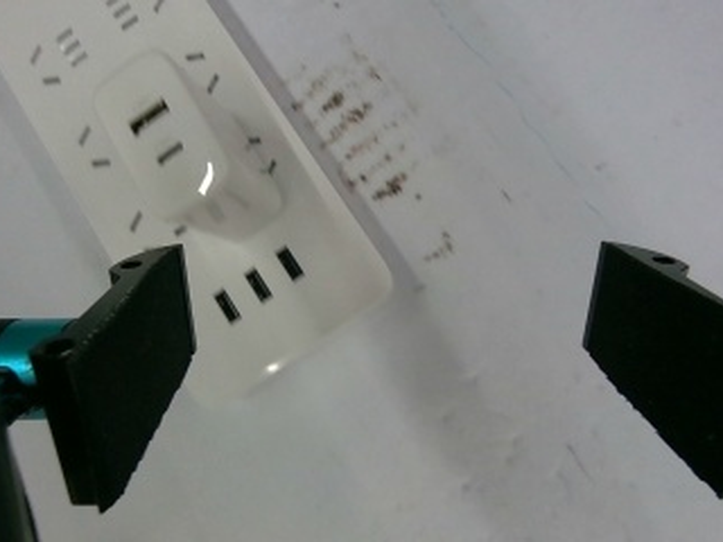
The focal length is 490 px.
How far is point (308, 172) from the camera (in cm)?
18.0
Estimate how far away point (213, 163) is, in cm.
13.3
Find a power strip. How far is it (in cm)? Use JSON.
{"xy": [290, 274], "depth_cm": 17.8}
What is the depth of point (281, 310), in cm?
17.7
